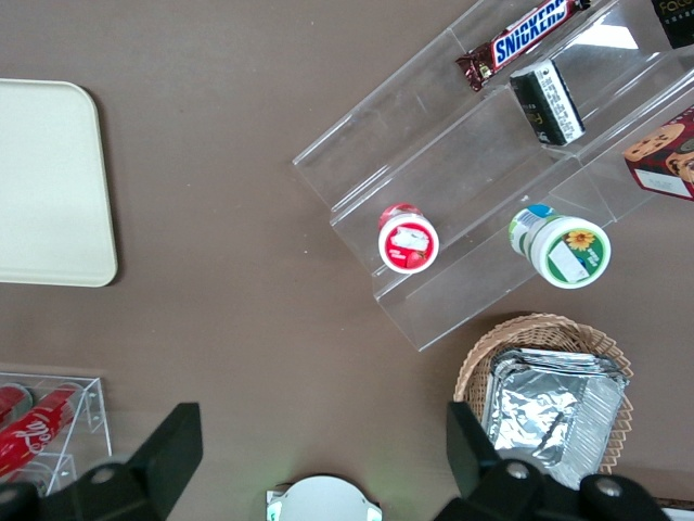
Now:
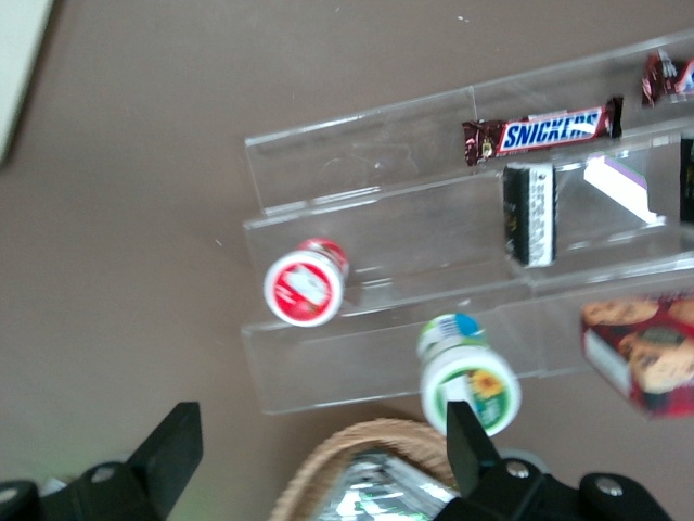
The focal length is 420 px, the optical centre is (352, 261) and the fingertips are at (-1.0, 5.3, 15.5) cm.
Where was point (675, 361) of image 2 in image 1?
out of view
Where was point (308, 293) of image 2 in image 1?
[414, 245]
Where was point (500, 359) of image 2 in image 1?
[580, 219]
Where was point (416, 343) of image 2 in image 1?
[510, 242]
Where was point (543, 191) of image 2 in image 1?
[552, 82]
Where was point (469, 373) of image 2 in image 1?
[565, 237]
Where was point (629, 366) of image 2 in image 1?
[680, 174]
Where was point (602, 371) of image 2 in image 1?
[662, 190]
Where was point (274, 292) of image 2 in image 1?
[389, 256]
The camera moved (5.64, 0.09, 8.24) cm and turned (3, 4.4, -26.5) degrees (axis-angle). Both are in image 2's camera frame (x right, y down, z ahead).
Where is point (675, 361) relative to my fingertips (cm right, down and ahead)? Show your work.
Same point in image 1: out of view, so can't triangulate
Estimated depth ≈ 23.0 cm
Right of the camera ≈ 18.0 cm
Down from the camera ≈ 5.6 cm
From the fingertips = (right, down, depth) − fingertips = (18.0, 5.6, 23.0) − (-1.0, 5.3, 15.5) = (19.0, 0.3, 7.5) cm
Between the fingers? no
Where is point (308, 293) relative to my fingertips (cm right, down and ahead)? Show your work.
Same point in image 1: (414, 245)
Lens distortion: small
Corrected for the turn = (414, 245) rotated by (-3, -4.4, 26.5) degrees = (378, 288)
Shift in x = 378 − 308 = 70 px
Pixels from centre = 378 − 352 = 26 px
Depth = (focal length × move right − pixels from centre × move ahead) / shift = (420 × 5.64 − 26 × 8.24) / 70 = (2368.8 − 214.24) / 70 = 2154.56 / 70 = 30.8 cm
Right of the camera = (x − centre x) × depth / focal length = (308 − 352) × 30.8 / 420 = -3.2 cm
Down from the camera = (y − centre y) × depth / focal length = (293 − 261) × 30.8 / 420 = 2.3 cm
From the fingertips = (right, down, depth) − fingertips = (-3.2, 2.3, 30.8) − (-1.0, 5.3, 15.5) = (-2.2, -3.0, 15.3) cm
Between the fingers? no
